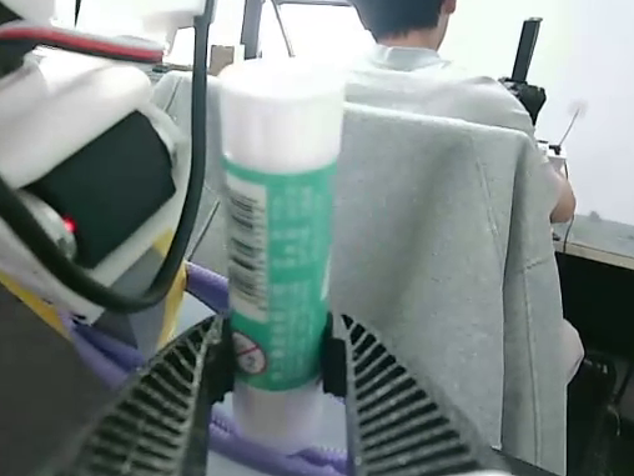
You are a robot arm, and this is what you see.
Depth difference? pixel (597, 427) vs. pixel (176, 355). I need it in m. Just the number.
1.292
Depth difference? pixel (613, 109) vs. pixel (242, 312). I need it in m. Just the number.
1.659
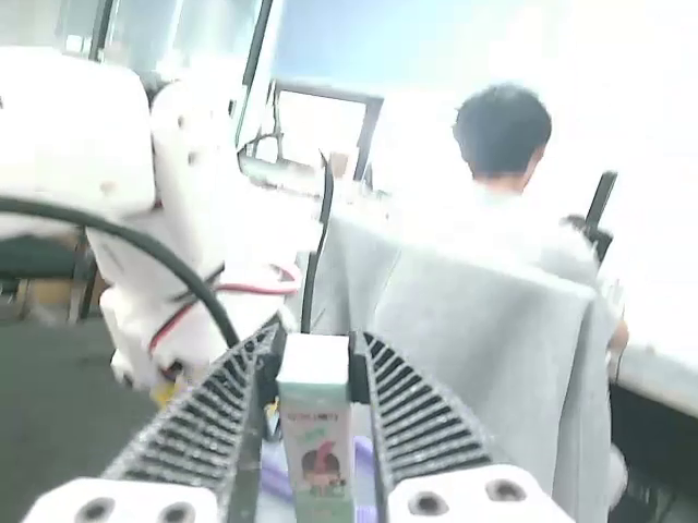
Depth difference? pixel (35, 331) vs. pixel (101, 409). I need it in m. Just the number.
0.111
Depth difference? pixel (380, 50) vs. pixel (682, 250). I need it in m. Just the number.
0.684
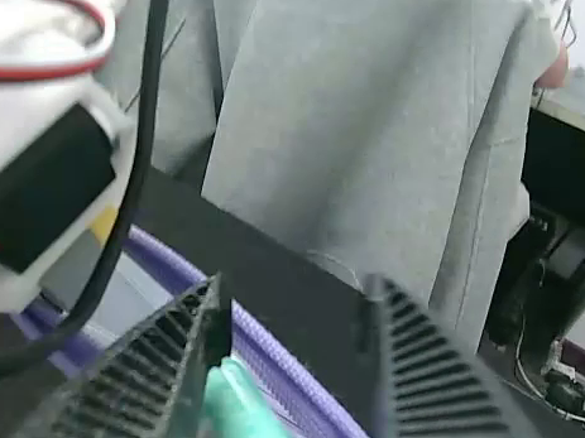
Depth difference? pixel (428, 121) vs. pixel (334, 321). I need it in m. Just the number.
0.175
Depth difference? pixel (389, 196) vs. pixel (345, 356). I need it in m. Just the number.
0.246
